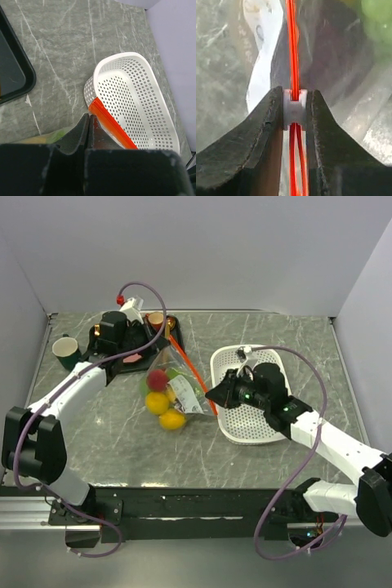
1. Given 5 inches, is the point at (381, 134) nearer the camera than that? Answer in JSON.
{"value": false}
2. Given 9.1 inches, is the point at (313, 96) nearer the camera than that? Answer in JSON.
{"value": true}
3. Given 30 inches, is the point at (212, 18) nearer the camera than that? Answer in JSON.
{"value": true}
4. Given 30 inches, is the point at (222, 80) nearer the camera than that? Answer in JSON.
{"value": true}
